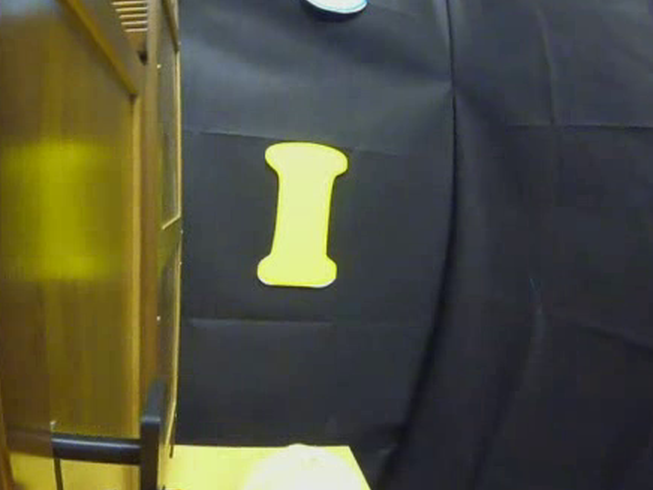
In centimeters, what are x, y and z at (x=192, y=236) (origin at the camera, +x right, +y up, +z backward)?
(-24.7, 1.9, -86.2)

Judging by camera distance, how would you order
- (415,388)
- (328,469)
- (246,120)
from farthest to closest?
(415,388) → (246,120) → (328,469)

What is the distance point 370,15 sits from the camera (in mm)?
963

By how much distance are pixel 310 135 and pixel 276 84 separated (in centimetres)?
12.9

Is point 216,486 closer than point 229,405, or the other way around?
point 216,486

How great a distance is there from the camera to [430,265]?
3.490 feet

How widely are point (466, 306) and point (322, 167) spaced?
0.448 metres

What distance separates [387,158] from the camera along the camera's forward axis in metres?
0.993

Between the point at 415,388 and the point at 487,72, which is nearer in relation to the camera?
the point at 487,72

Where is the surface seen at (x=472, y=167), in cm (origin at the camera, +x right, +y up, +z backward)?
(33.1, 18.7, -101.5)

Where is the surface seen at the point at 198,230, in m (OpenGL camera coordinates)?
(-0.236, 0.032, -0.865)

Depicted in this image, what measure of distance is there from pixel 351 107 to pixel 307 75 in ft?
0.364

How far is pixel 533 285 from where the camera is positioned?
0.876 meters

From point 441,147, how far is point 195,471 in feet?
2.890

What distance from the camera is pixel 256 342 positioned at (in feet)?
3.079

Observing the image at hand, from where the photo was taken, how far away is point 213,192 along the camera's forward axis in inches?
34.16

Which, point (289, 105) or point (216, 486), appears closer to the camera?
point (216, 486)

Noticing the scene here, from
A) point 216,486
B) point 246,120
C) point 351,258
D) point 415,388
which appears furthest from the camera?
point 415,388

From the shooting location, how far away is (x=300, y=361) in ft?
3.222

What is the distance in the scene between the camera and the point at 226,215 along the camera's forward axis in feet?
2.893

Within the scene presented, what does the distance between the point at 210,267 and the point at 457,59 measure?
78.0 centimetres

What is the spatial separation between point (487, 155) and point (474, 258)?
240 millimetres

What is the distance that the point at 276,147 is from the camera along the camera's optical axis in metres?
0.904
